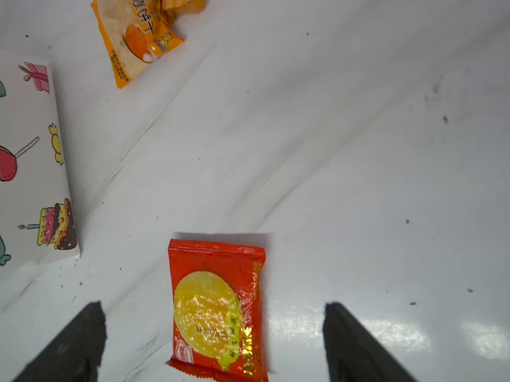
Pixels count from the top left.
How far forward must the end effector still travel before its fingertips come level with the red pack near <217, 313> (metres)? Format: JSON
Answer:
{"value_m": 0.088}
